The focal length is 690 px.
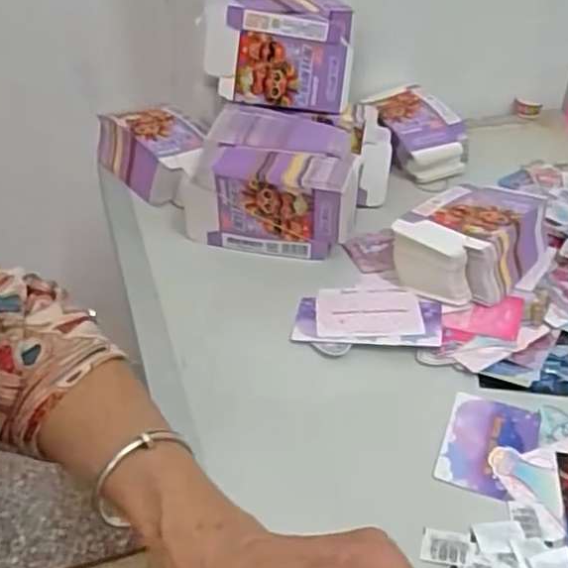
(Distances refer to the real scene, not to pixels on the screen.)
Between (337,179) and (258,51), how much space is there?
157mm

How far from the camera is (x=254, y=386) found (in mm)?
524

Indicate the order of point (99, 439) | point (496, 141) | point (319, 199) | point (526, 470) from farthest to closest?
point (496, 141), point (319, 199), point (526, 470), point (99, 439)

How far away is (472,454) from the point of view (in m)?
0.472

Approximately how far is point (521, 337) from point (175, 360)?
281mm

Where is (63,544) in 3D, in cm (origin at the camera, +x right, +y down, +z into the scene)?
(-35.3, 41.9, 110.6)

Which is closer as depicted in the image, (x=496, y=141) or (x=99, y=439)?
(x=99, y=439)

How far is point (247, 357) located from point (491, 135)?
0.546m

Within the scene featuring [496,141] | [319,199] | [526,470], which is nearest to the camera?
[526,470]

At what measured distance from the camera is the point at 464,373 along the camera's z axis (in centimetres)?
53.2

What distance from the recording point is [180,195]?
70.5cm

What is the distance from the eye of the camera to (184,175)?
2.293 ft

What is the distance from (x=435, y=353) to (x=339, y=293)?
0.351ft

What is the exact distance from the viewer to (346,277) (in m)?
0.633

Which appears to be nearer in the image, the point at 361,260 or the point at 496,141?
the point at 361,260

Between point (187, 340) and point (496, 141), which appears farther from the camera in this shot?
point (496, 141)

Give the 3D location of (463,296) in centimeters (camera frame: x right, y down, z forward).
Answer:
(15.2, 1.1, 57.8)

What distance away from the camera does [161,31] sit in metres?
0.917

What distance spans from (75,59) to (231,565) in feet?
2.572

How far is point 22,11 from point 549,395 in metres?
0.764

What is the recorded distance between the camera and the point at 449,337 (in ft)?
1.822

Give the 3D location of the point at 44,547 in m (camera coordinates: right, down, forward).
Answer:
(-0.383, 0.421, 1.100)

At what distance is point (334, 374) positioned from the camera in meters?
0.532
